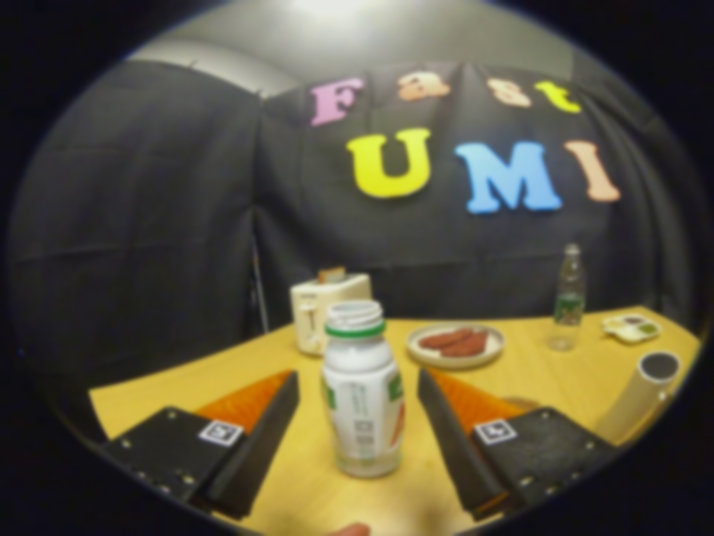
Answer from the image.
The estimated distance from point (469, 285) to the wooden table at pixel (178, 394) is 0.81 m.
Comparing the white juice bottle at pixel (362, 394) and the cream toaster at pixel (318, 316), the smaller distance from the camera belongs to the white juice bottle.
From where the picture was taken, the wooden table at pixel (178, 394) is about 0.26 m away.
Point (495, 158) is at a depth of 0.66 m.
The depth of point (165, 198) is 0.60 m.
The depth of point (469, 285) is 0.71 m.
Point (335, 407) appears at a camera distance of 0.13 m.
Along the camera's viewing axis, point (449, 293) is 0.74 m out.
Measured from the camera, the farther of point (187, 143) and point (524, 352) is point (187, 143).
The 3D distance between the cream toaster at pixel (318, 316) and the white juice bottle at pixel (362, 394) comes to 0.33 m.
